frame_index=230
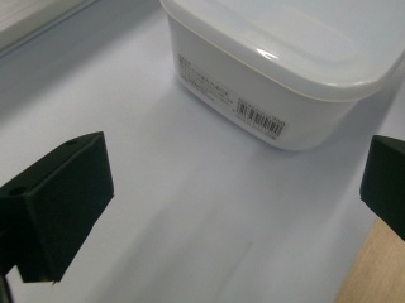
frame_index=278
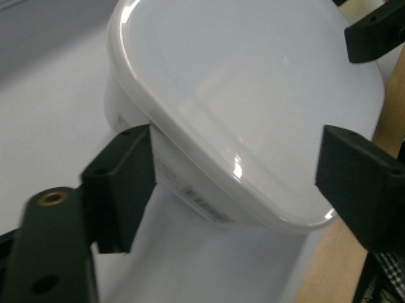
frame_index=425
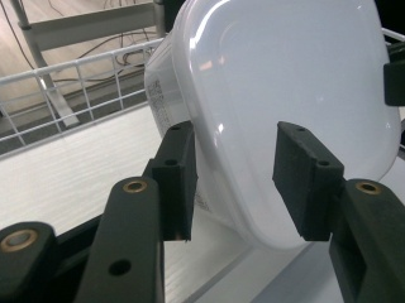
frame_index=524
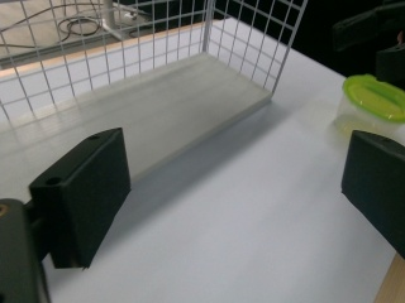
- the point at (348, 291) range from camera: 24 cm.
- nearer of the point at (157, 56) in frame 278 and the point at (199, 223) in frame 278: The point at (157, 56) in frame 278.
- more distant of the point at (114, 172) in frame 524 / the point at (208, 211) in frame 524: The point at (208, 211) in frame 524.
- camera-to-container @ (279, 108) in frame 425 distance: 17 cm.
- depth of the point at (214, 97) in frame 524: 39 cm.
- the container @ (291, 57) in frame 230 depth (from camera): 10 cm.
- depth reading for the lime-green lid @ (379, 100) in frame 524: 37 cm.
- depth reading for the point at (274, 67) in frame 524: 51 cm.
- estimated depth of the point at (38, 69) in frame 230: 18 cm.
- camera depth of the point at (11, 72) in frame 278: 16 cm.
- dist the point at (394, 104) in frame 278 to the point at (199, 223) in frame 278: 22 cm.
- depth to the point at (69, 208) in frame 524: 7 cm.
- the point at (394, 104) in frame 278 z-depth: 25 cm.
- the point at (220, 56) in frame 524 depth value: 51 cm.
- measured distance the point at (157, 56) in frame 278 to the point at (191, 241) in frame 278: 9 cm.
